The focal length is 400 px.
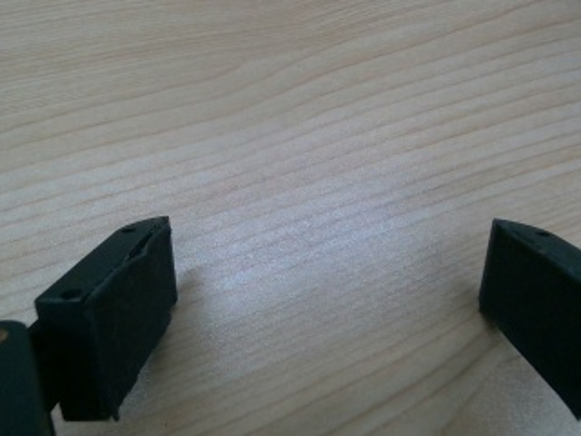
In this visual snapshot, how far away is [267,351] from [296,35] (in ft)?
0.386

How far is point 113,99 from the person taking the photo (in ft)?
0.451

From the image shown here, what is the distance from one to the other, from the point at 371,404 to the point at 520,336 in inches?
1.46

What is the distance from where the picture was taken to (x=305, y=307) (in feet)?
0.343

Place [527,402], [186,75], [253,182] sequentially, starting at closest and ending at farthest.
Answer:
1. [527,402]
2. [253,182]
3. [186,75]

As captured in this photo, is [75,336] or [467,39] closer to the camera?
[75,336]

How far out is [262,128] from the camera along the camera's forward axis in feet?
0.433

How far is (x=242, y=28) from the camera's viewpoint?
155mm

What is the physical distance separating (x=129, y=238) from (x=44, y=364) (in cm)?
2.7

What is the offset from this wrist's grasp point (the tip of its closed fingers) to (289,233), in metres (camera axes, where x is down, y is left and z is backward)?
(-0.003, 0.010, -0.001)

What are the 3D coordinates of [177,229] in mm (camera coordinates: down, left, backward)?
(3, 33, -115)

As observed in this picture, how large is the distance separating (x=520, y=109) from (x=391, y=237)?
0.070 m

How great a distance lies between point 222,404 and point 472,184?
0.314 feet

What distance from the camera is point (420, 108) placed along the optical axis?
0.447 feet

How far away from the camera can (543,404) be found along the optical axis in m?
0.094

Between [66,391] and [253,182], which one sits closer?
[66,391]

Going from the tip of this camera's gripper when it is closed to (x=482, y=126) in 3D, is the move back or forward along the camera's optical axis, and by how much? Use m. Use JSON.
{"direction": "forward", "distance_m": 0.019}

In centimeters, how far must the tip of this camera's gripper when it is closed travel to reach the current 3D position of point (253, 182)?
2.9

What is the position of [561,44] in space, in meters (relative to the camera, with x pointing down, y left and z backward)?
(-0.067, -0.105, -0.151)

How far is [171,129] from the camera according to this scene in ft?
0.431

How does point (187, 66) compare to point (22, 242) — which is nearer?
point (22, 242)

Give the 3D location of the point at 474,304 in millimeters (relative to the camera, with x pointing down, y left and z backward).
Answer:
(23, -49, -105)

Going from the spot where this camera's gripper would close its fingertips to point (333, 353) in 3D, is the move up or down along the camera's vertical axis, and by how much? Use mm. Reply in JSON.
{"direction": "down", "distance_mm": 27}

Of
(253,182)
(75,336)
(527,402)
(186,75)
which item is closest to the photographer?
(75,336)

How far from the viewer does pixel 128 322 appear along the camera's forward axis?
0.230ft

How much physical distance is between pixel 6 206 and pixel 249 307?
3.18 inches

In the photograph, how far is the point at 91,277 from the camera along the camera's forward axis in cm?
6.6
